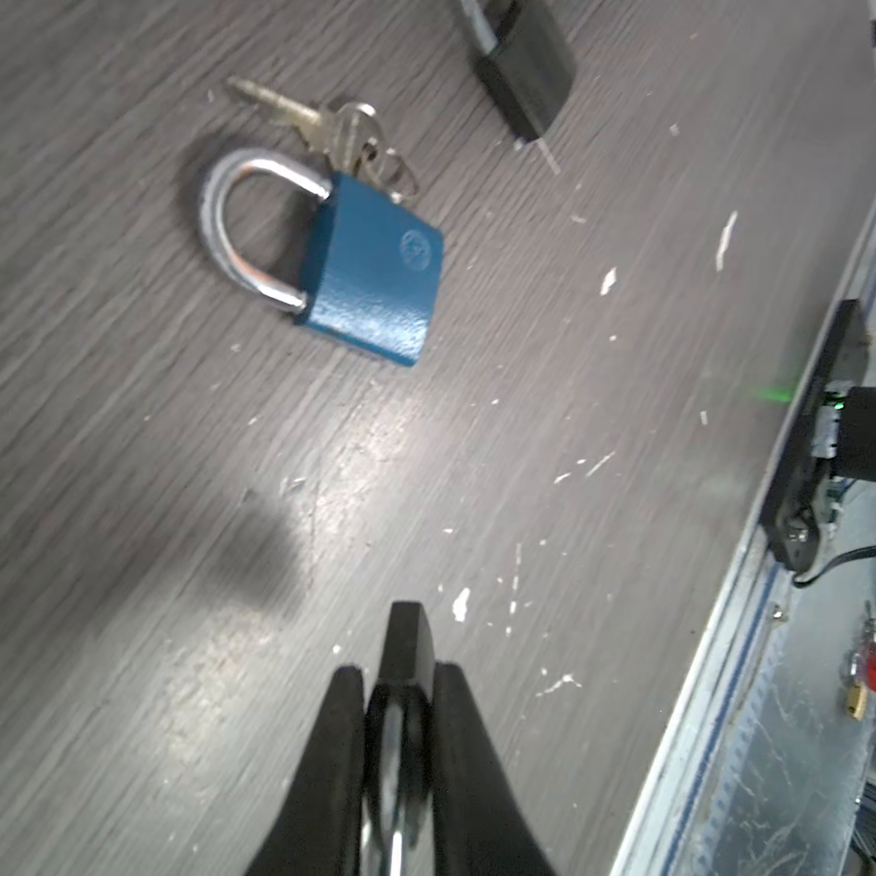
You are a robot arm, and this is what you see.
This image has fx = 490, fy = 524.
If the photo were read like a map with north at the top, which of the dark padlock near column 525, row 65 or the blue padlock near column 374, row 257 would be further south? The blue padlock
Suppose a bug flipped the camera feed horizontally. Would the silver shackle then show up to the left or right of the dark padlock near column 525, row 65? Right
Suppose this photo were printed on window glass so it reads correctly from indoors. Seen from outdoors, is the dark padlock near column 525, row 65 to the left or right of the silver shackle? Left
